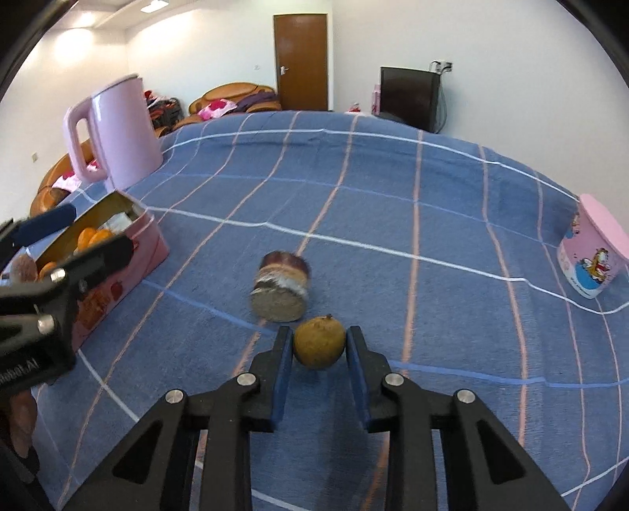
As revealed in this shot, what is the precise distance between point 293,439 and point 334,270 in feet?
0.381

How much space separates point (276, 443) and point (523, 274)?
0.771 ft

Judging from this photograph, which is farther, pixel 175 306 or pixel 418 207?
pixel 418 207

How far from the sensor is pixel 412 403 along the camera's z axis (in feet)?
0.201

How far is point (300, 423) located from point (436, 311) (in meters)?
0.109

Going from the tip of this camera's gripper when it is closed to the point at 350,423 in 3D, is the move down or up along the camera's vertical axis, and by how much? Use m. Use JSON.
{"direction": "down", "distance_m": 0.040}

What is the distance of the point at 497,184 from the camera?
220mm

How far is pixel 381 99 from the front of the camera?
5.203 ft

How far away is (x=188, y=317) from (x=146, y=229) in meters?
0.086

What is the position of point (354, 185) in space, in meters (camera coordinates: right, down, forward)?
(0.042, -0.095, 0.258)

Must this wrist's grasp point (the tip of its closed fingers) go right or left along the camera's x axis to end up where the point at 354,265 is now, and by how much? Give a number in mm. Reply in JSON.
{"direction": "right", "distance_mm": 26}

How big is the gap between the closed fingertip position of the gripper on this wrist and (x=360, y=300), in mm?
42

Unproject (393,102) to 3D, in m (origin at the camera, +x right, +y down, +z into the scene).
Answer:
(0.575, -1.266, 1.434)

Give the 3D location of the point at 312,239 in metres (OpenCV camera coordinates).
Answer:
(-0.004, -0.025, 0.197)

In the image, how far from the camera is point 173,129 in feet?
8.116

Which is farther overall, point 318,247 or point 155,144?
point 155,144

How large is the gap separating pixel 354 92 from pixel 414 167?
124.08 inches

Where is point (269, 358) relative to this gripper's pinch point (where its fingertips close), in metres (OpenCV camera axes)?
(-0.020, -0.002, -0.040)

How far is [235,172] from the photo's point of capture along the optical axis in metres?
0.297

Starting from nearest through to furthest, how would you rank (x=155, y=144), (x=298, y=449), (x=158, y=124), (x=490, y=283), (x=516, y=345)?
(x=298, y=449) → (x=516, y=345) → (x=490, y=283) → (x=155, y=144) → (x=158, y=124)

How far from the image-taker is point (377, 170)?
0.867ft

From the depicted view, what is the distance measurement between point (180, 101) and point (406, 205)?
14.586 feet

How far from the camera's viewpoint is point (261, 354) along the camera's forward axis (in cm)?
9.2

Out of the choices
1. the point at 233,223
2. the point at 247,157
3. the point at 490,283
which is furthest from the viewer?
the point at 247,157

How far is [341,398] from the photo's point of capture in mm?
113

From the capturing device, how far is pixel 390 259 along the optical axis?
0.593ft

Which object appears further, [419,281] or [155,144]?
[155,144]
